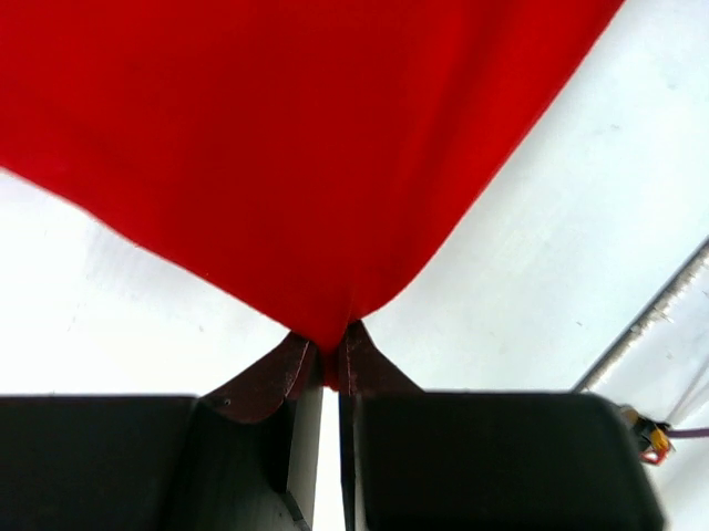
1. Let me check the distance from the point at 52,41 to the point at 487,368.
1. 59.1 centimeters
2. 29.8 centimeters
2.
2. Please tell me the depth of the point at 52,41 as seen from the camera.
1. 35.2 centimeters
2. 17.0 centimeters
2.
3. How much more remote from the camera is the point at 487,368 than the point at 264,371?
1. 33.4 centimeters
2. 85.2 centimeters
3. 20.9 centimeters
4. 53.3 centimeters
3.
